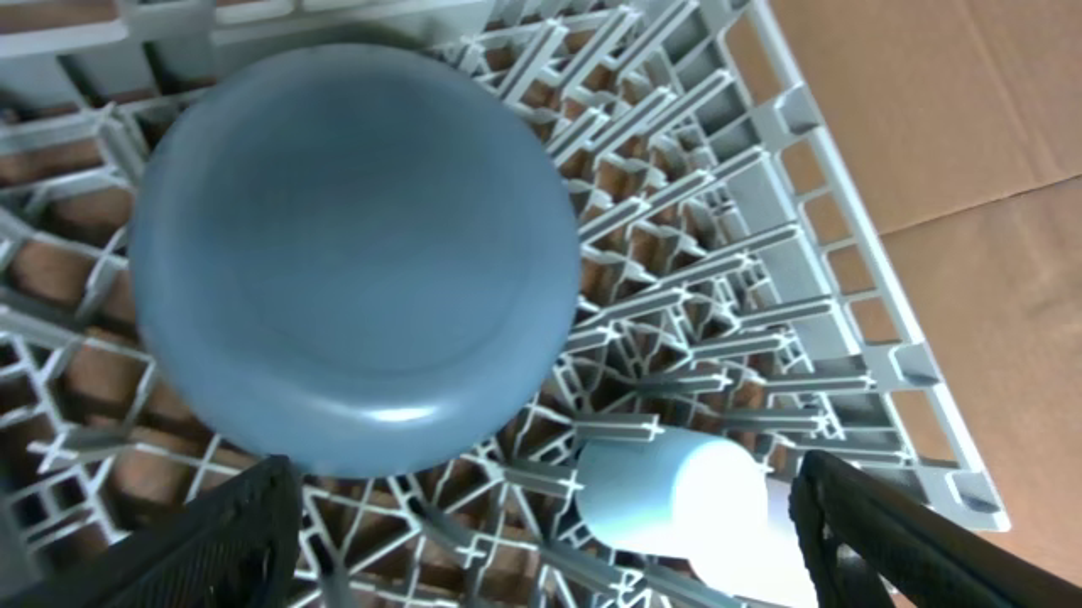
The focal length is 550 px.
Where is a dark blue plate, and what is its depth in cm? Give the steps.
Position in the image: (347, 254)
Endpoints: (141, 187), (566, 332)
Size in pixels = √((566 − 141)² + (332 − 187)²) = 449 px
True size ≈ 16.9 cm
Depth = focal length × true size ÷ size in pixels = 550 × 16.9 ÷ 449 = 20.7 cm
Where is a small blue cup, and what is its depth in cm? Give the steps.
Position in the image: (685, 497)
Endpoints: (671, 428), (671, 554)
Size in pixels = 554 − 428 = 126 px
True size ≈ 6.0 cm
Depth = focal length × true size ÷ size in pixels = 550 × 6.0 ÷ 126 = 26.2 cm
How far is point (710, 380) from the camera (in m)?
0.33
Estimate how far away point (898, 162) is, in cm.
39.0
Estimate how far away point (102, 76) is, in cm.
24.5
